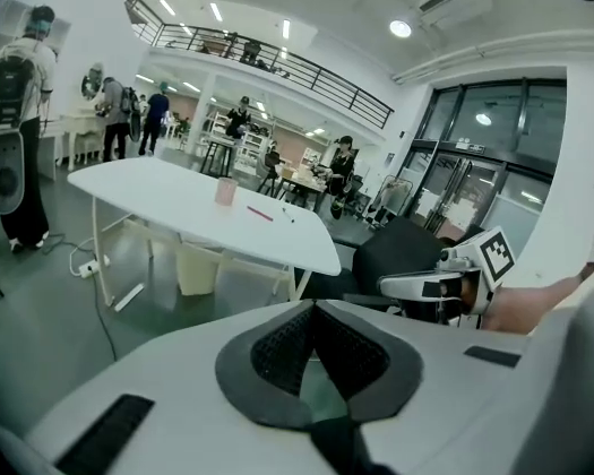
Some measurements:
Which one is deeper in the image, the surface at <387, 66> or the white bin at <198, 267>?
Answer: I think the surface at <387, 66>.
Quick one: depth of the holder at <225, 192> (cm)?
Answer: Roughly 68.8 centimeters from the viewpoint.
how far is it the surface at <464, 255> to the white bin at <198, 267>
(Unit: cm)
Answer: Roughly 117.7 centimeters.
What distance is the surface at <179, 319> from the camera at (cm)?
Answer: It's about 91.0 centimeters away.
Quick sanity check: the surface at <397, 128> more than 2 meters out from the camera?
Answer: Yes
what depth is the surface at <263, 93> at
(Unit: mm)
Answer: I'd estimate 3985 millimeters.
